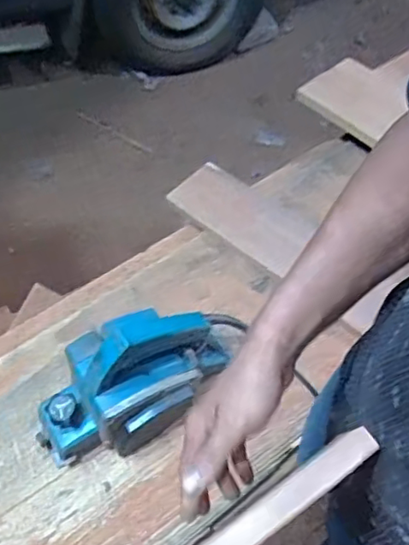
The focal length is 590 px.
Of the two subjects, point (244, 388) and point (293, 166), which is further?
point (293, 166)

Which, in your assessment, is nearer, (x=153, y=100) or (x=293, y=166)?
(x=293, y=166)

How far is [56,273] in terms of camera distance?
208.9 centimetres

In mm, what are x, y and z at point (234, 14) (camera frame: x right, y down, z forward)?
(118, -998, 2456)

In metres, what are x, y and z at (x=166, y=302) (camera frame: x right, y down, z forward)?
(-0.058, 0.048, 0.907)

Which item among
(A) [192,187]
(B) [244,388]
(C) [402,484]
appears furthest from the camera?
(A) [192,187]

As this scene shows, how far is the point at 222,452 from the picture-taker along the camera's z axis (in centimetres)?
42.6

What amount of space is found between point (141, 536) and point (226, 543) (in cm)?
35.6

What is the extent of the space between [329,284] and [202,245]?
49.9 centimetres

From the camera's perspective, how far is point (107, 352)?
68.9cm

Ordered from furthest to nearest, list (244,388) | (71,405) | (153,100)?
(153,100), (71,405), (244,388)

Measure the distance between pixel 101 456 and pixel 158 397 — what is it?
0.391 ft

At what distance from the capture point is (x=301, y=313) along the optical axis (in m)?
0.46

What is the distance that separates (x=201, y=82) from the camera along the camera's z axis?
2.54 metres

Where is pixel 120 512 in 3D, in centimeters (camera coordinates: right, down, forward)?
(-10.8, 30.6, 71.6)

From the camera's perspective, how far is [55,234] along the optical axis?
204.7 cm

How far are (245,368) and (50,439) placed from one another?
1.309 feet

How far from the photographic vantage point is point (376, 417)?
42.9 centimetres

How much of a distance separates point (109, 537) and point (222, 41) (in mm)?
2208

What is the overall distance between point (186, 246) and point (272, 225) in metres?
0.15

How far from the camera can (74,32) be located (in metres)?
2.25

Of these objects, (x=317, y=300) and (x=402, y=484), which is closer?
(x=402, y=484)

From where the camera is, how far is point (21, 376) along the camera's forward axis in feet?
2.73
